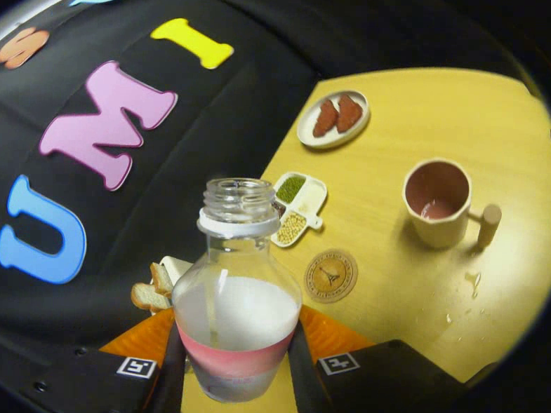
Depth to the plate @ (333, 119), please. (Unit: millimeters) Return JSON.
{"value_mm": 528}
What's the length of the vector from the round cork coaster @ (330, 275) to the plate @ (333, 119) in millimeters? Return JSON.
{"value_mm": 421}
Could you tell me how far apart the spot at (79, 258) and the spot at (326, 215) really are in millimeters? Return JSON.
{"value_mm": 631}
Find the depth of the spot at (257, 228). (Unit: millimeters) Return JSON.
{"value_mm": 89}
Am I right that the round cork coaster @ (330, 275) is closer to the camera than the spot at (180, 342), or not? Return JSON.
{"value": false}
